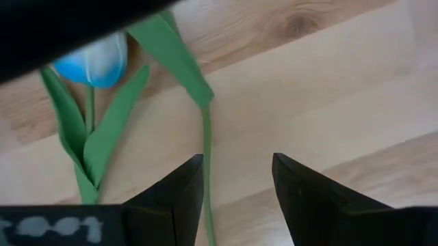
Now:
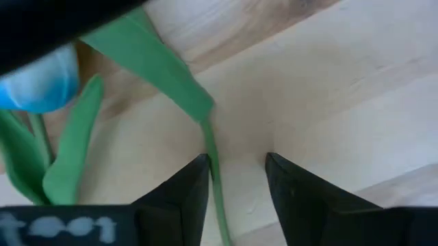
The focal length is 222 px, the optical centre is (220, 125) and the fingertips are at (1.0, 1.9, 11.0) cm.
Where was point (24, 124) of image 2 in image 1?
[72, 94]
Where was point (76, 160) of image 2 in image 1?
[116, 129]
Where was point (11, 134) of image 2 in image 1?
[62, 103]
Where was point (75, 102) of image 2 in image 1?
[122, 83]
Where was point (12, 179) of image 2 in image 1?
[61, 139]
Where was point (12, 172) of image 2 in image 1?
[61, 133]
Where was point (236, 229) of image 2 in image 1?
[217, 199]
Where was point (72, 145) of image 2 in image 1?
[112, 115]
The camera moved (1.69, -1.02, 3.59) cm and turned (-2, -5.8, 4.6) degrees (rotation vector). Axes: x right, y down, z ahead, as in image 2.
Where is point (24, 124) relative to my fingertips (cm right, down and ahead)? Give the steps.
Match in image 1: (72, 94)
Lens distortion: small
Without the rotation = (72, 94) rotated by (2, 5.8, -4.6) degrees = (100, 99)
Parallax in x = 100 - 24 = 76 px
Pixels from centre = 100 - 220 = -120 px
Depth = (focal length * move right - pixels from centre * move ahead) / parallax = (222 * 1.69 - (-120) * 3.59) / 76 = (375.18 - (-430.8)) / 76 = 805.98 / 76 = 10.6 cm
Right of the camera = (x - centre x) * depth / focal length = (24 - 220) * 10.6 / 222 = -9.4 cm
Down from the camera = (y - centre y) * depth / focal length = (124 - 125) * 10.6 / 222 = 0.0 cm
From the fingertips = (right, down, depth) - fingertips = (-9.4, 0.0, 10.6) - (1.0, 1.9, 11.0) = (-10.4, -1.9, -0.4) cm
Is that point where the fingertips would close? no
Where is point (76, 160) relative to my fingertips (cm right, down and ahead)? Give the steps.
Match in image 1: (116, 129)
Lens distortion: small
Without the rotation = (116, 129) rotated by (2, 5.8, -4.6) degrees = (143, 128)
Parallax in x = 143 - 76 = 67 px
Pixels from centre = 143 - 220 = -77 px
Depth = (focal length * move right - pixels from centre * move ahead) / parallax = (222 * 1.69 - (-77) * 3.59) / 67 = (375.18 - (-276.43)) / 67 = 651.61 / 67 = 9.7 cm
Right of the camera = (x - centre x) * depth / focal length = (76 - 220) * 9.7 / 222 = -6.3 cm
Down from the camera = (y - centre y) * depth / focal length = (160 - 125) * 9.7 / 222 = 1.5 cm
From the fingertips = (right, down, depth) - fingertips = (-6.3, 1.5, 9.7) - (1.0, 1.9, 11.0) = (-7.3, -0.4, -1.3) cm
Is that point where the fingertips would close? no
